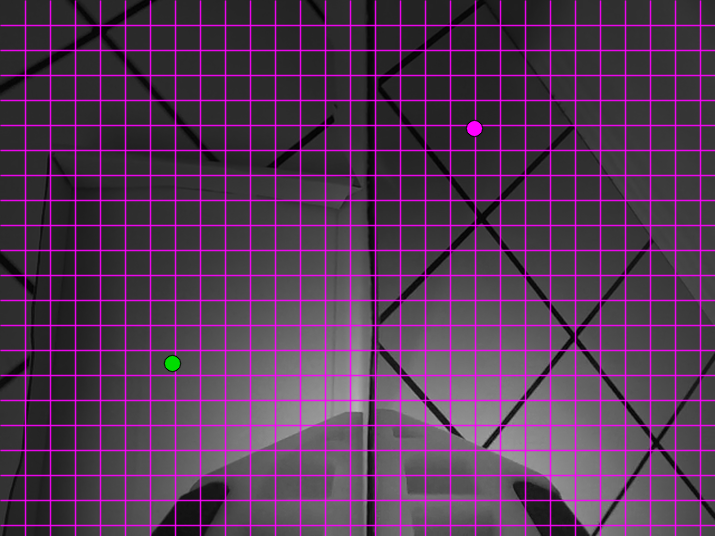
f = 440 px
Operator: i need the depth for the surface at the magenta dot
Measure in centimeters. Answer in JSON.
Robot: {"result_cm": 27.0}
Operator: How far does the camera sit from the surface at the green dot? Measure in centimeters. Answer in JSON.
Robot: {"result_cm": 21.0}
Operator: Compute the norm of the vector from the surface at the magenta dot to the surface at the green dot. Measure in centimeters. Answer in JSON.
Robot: {"result_cm": 21.6}
